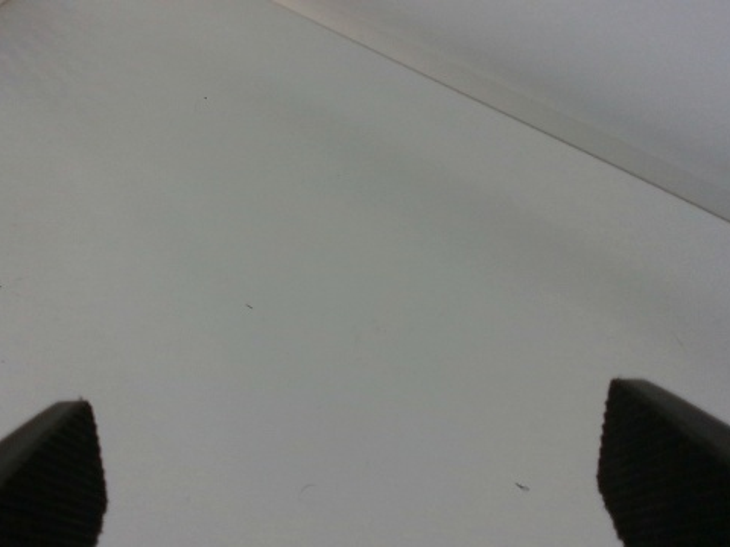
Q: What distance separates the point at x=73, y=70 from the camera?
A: 62.8 cm
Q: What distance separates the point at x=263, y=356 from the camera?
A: 51.8 cm
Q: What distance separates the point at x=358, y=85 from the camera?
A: 67.4 cm
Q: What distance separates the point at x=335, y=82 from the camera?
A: 67.0 cm
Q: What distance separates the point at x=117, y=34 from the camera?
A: 65.8 cm
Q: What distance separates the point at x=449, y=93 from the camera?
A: 68.4 cm
